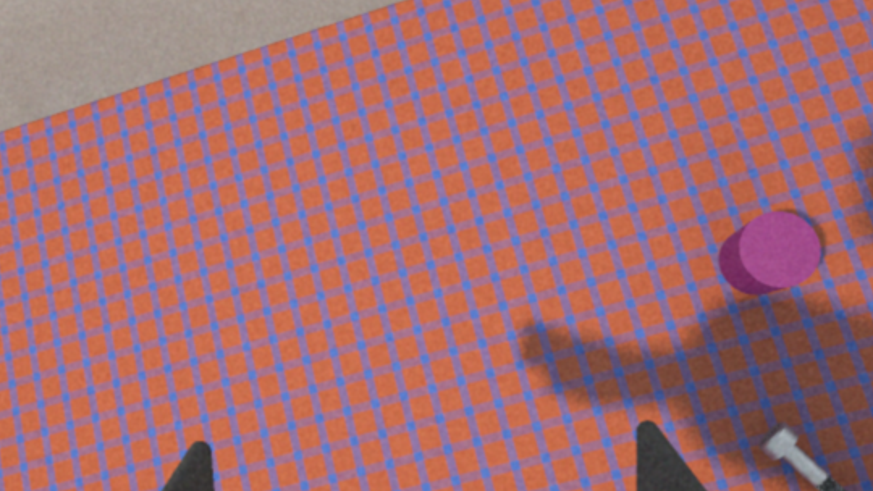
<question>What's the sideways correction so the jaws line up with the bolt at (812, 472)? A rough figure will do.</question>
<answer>right by 6 inches</answer>
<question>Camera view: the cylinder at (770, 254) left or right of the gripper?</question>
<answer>right</answer>
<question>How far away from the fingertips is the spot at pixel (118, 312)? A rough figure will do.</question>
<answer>11 inches</answer>
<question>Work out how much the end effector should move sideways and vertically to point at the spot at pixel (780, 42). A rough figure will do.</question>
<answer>right by 7 inches, then up by 4 inches</answer>
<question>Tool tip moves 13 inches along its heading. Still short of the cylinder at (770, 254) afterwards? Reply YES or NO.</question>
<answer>NO</answer>
